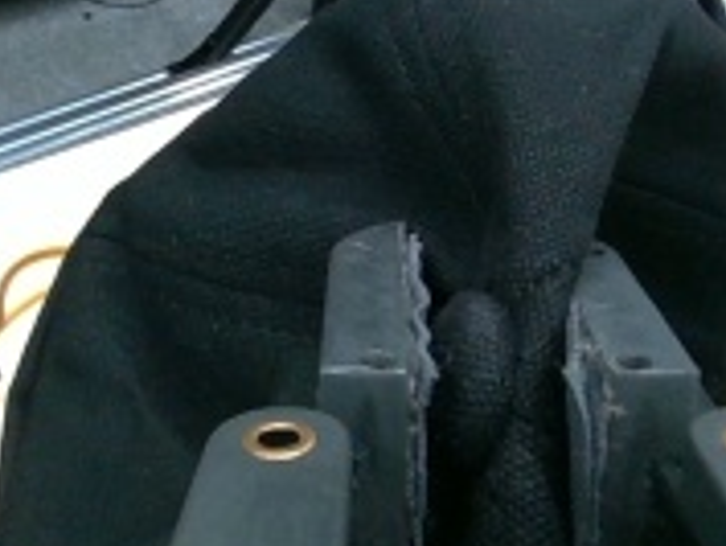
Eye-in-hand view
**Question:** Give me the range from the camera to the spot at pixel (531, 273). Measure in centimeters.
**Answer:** 10.5 centimeters, roughly.

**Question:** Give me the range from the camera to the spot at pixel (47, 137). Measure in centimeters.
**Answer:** It's 150.8 centimeters away.

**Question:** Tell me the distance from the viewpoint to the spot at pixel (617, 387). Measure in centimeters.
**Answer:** Close to 8.3 centimeters.

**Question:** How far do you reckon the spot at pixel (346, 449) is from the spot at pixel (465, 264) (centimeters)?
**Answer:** ~5.7 centimeters

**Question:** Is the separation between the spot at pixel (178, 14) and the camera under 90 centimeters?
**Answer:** No.

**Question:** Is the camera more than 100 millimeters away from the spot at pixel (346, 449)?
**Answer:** No.

